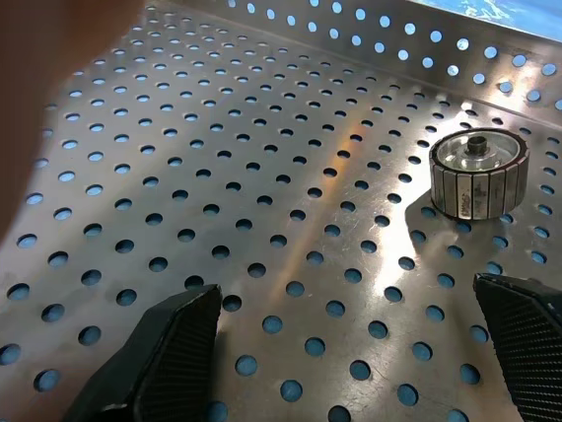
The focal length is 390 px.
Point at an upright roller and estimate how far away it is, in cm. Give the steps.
Pixel: (479, 173)
Endpoints: (431, 174), (526, 174)
Size in the image = 526 - 431 = 95 px
Actual size ≈ 3.5 cm
Depth = focal length × actual size / size in the image = 390 × 3.5 / 95 = 14.4 cm
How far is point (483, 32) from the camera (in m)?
0.201
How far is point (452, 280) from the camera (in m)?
0.141
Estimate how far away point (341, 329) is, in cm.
12.4
